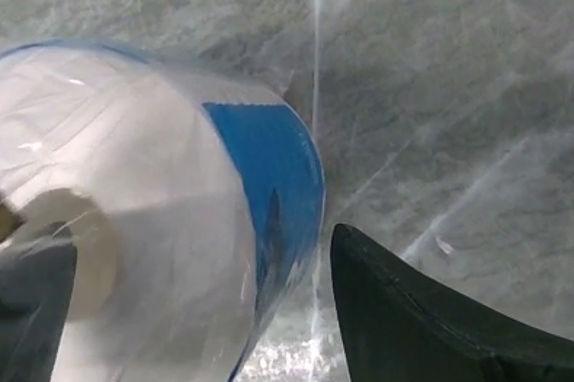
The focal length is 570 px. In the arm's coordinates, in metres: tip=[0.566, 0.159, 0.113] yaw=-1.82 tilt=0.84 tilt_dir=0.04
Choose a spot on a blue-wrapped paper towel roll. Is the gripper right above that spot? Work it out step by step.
Blue-wrapped paper towel roll: pixel (178, 172)
Where the gripper would land: (199, 239)
Error right in the picture: about 0.001 m
Error up in the picture: about 0.020 m
Picture right, in the arm's axes = (cos(yaw), sin(yaw)) = (cos(-1.82), sin(-1.82)) = (-0.247, -0.969)
Picture up, in the arm's axes = (-sin(yaw), cos(yaw)) = (0.969, -0.247)
Move = error right * picture right + error up * picture up = 0.001 * (-0.247, -0.969) + 0.020 * (0.969, -0.247) = (0.019, -0.006) m
New position = tip + move = (0.566, 0.159) + (0.019, -0.006) = (0.585, 0.153) m
Distance to move = sqrt(0.019^2 + (-0.006)^2) = 0.01992 m
Lined up (within 0.02 m)? 0.01992 < 0.02, so yes
